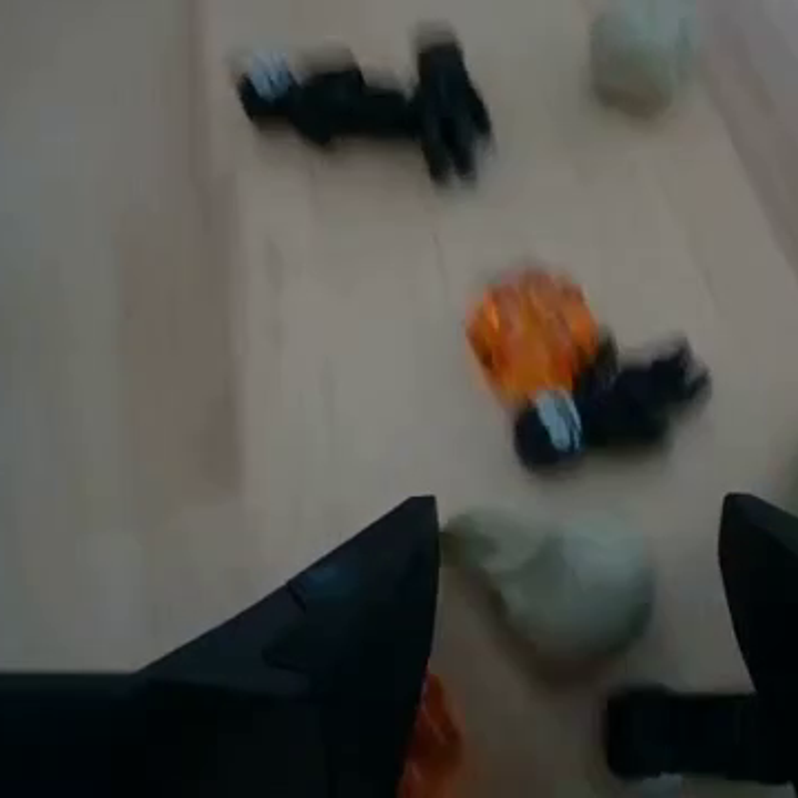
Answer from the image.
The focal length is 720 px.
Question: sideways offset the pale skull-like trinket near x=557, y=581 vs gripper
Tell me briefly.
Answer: Should be 0.004 m to the left.

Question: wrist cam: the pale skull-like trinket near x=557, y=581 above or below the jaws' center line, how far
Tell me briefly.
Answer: Nudge it 0.003 m down.

